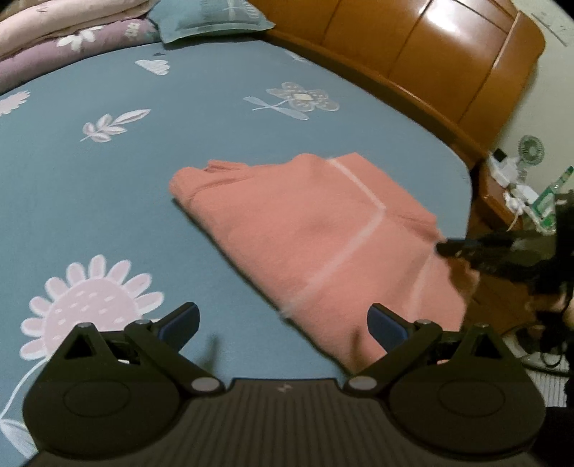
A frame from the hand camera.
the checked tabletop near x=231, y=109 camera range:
Not in frame
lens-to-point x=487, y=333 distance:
7.1 cm
